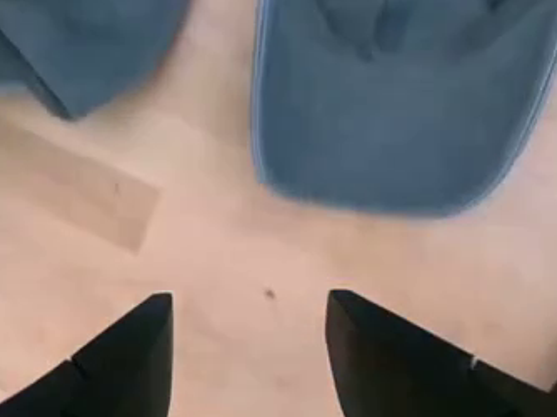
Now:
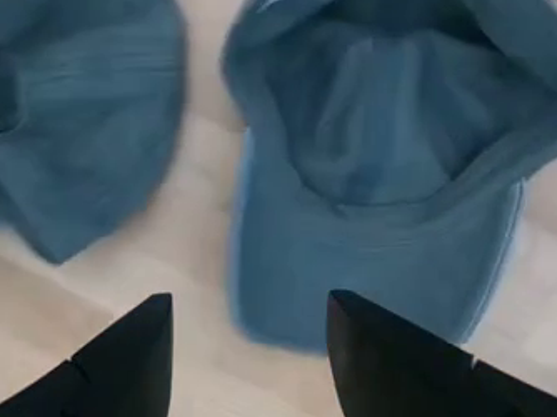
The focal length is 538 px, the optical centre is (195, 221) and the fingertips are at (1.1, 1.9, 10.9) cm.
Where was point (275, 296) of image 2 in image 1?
[302, 152]
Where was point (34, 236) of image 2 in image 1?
[49, 92]
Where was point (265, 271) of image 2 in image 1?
[290, 120]
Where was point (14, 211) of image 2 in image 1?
[26, 69]
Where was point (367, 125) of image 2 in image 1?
out of view
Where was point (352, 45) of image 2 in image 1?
out of view
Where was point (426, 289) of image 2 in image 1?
[458, 135]
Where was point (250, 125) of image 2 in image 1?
out of view
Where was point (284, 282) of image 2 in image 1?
[310, 133]
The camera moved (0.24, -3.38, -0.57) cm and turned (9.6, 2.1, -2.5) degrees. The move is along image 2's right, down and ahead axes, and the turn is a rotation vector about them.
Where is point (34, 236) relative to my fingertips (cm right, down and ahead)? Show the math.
Match in image 1: (49, 92)
Lens distortion: small
Without the rotation = (49, 92) rotated by (-9.6, -2.1, 2.5) degrees = (36, 177)
Shift in y = 177 - 236 = -59 px
Pixels from centre = 177 - 221 = -44 px
Depth = (focal length · move down - pixels from centre · move ahead) / shift = (538 · (-3.38) - (-44) · (-0.57)) / (-59) = (-1818.44 - 25.08) / (-59) = -1843.52 / (-59) = 31.2 cm
Right of the camera = (x - centre x) · depth / focal length = (34 - 195) · 31.2 / 538 = -9.3 cm
Down from the camera = (y - centre y) · depth / focal length = (236 - 221) · 31.2 / 538 = 0.9 cm
Offset = (right, down, depth) - fingertips = (-9.3, 0.9, 31.2) - (1.1, 1.9, 10.9) = (-10.4, -1.0, 20.3) cm
If I closed now, would that point be between the fingertips? no
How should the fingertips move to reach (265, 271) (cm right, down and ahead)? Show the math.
Match in image 1: (290, 120)
Lens distortion: small
Without the rotation = (290, 120) rotated by (-9.6, -2.1, 2.5) degrees = (271, 215)
Shift in y = 215 - 271 = -56 px
Pixels from centre = 215 - 221 = -6 px
Depth = (focal length · move down - pixels from centre · move ahead) / shift = (538 · (-3.38) - (-6) · (-0.57)) / (-56) = (-1818.44 - 3.42) / (-56) = -1821.86 / (-56) = 32.5 cm
Right of the camera = (x - centre x) · depth / focal length = (265 - 195) · 32.5 / 538 = 4.2 cm
Down from the camera = (y - centre y) · depth / focal length = (271 - 221) · 32.5 / 538 = 3.0 cm
Offset = (right, down, depth) - fingertips = (4.2, 3.0, 32.5) - (1.1, 1.9, 10.9) = (3.1, 1.1, 21.6) cm
If I closed now, would that point be between the fingertips? no
